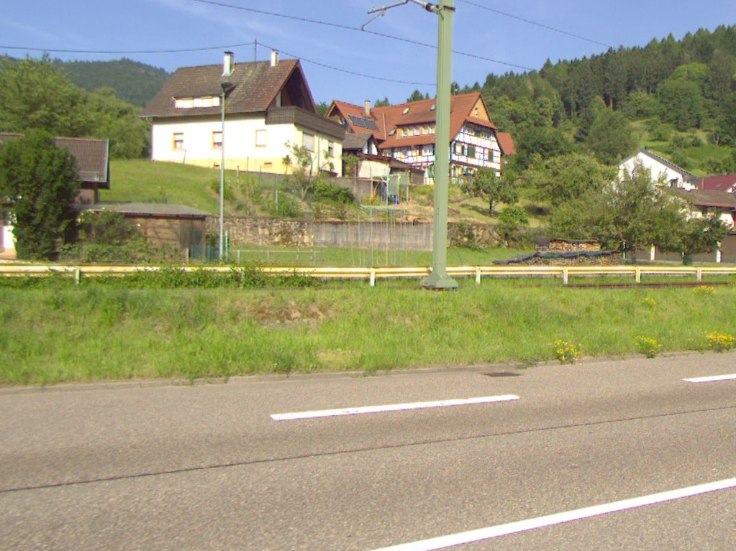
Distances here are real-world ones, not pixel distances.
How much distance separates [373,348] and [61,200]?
78.0ft

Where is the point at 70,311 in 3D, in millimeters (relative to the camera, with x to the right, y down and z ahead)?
(-3923, 461, 9951)

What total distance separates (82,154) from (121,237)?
18.3 feet

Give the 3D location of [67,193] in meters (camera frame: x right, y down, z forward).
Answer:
(-12.02, -3.20, 30.17)

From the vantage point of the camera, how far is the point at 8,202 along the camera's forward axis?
95.6 ft

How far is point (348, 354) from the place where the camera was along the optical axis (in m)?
9.82

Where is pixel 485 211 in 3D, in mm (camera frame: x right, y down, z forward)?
(9435, -4905, 55729)

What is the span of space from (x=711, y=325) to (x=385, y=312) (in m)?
6.22

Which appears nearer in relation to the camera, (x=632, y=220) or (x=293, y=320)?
(x=293, y=320)

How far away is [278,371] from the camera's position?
28.3ft

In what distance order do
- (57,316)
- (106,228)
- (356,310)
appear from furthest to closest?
(106,228)
(356,310)
(57,316)

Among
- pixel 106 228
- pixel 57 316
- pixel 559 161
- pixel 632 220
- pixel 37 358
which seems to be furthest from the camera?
pixel 559 161

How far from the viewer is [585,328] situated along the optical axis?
11990mm

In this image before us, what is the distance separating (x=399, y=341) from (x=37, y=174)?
2312 centimetres

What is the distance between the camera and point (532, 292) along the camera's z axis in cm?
1340

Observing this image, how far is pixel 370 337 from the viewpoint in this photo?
10247 millimetres

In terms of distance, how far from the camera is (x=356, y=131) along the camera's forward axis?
71.6m

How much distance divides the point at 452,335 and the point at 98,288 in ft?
17.1

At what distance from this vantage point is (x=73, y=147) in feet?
97.4

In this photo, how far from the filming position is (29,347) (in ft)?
28.2

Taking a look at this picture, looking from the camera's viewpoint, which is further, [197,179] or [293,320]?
[197,179]

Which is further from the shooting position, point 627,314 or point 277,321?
point 627,314

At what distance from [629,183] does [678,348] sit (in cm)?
3060
